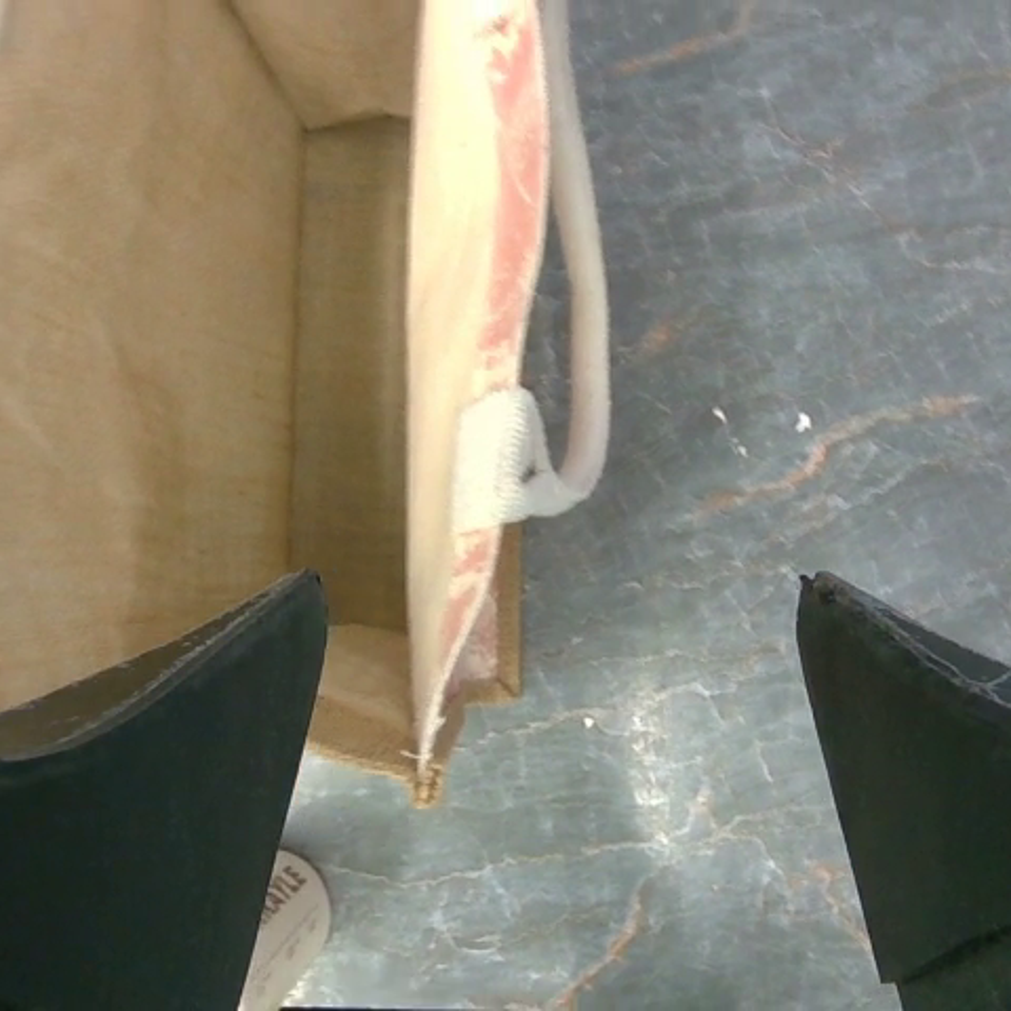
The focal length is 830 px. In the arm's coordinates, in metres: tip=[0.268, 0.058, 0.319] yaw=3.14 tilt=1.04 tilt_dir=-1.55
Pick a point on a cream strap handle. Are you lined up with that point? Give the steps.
Cream strap handle: pixel (510, 483)
Spot straight below the gripper: (580, 623)
Gap right in the picture ≈ -0.015 m
Gap up in the picture ≈ 0.033 m
Picture right, in the arm's axes = (cos(yaw), sin(yaw)) = (cos(3.14), sin(3.14)) = (-1.000, 0.002)
Picture up, in the arm's axes = (-sin(yaw), cos(yaw)) = (-0.002, -1.000)
Move = gap right × picture right + gap up × picture up = -0.015 × (-1.000, 0.002) + 0.033 × (-0.002, -1.000) = (0.015, -0.033) m
New position = tip + move = (0.268, 0.058) + (0.015, -0.033) = (0.283, 0.025) m
Length of the move = √(0.015² + (-0.033)²) = 0.036 m
Lined up (within 0.02 m)? 0.036 ≥ 0.02, so no
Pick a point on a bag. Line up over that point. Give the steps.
Bag: pixel (220, 241)
Spot straight below the gripper: (580, 623)
Gap right in the picture ≈ -0.170 m
Gap up in the picture ≈ 0.179 m
Picture right, in the arm's axes = (cos(yaw), sin(yaw)) = (cos(3.14), sin(3.14)) = (-1.000, 0.002)
Picture up, in the arm's axes = (-sin(yaw), cos(yaw)) = (-0.002, -1.000)
Move = gap right × picture right + gap up × picture up = -0.170 × (-1.000, 0.002) + 0.179 × (-0.002, -1.000) = (0.170, -0.179) m
New position = tip + move = (0.268, 0.058) + (0.170, -0.179) = (0.438, -0.121) m
Length of the move = √(0.170² + (-0.179)²) = 0.247 m
Lined up to begin with (within 0.02 m)? 0.247 ≥ 0.02, so no
